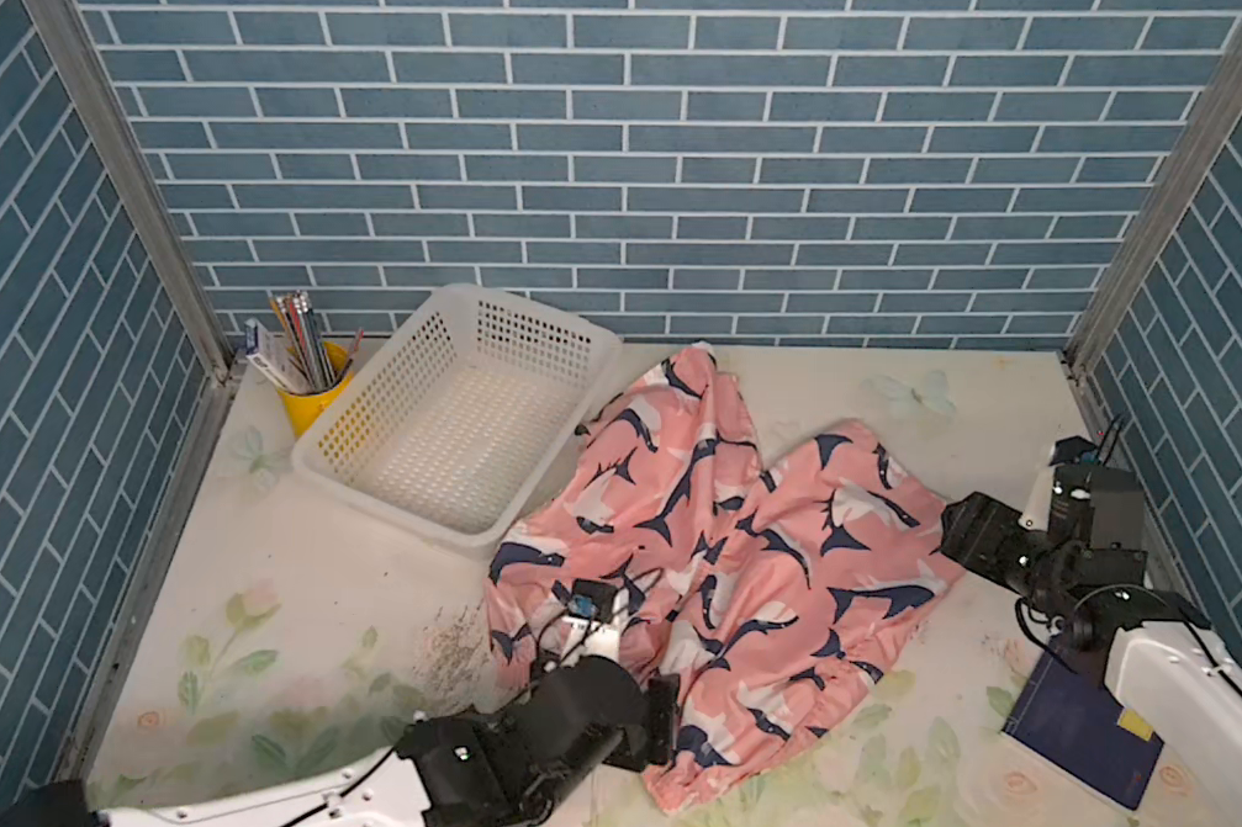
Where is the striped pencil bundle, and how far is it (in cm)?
(316, 365), 106.9 cm
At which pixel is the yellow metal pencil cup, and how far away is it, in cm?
(301, 408), 105.4 cm
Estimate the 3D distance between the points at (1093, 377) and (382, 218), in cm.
98.3
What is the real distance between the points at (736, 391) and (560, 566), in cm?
33.1
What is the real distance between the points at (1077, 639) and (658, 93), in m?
0.67
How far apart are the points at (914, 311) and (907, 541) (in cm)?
35.6
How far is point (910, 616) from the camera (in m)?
0.96
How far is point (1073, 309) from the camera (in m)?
1.23
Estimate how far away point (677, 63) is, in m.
0.95
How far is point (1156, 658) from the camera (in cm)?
57.9
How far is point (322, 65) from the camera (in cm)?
94.5
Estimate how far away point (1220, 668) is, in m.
0.56
